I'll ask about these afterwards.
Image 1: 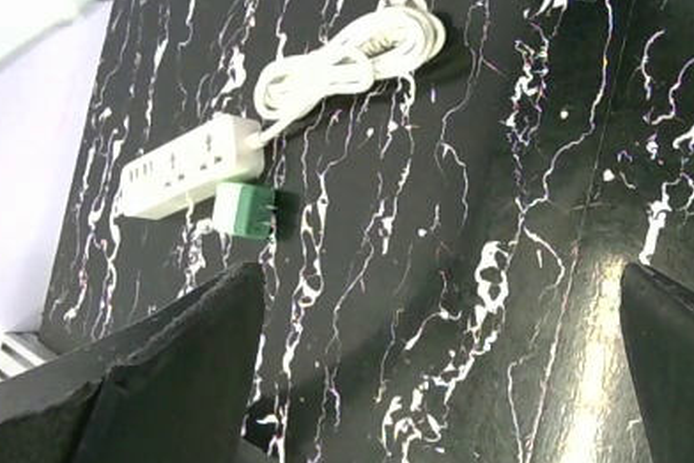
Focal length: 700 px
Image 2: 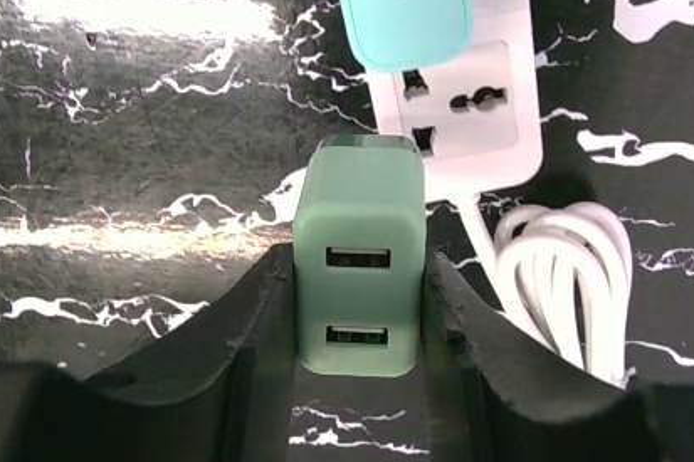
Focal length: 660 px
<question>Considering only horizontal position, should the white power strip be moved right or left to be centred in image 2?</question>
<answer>left</answer>
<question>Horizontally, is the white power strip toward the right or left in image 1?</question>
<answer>left</answer>
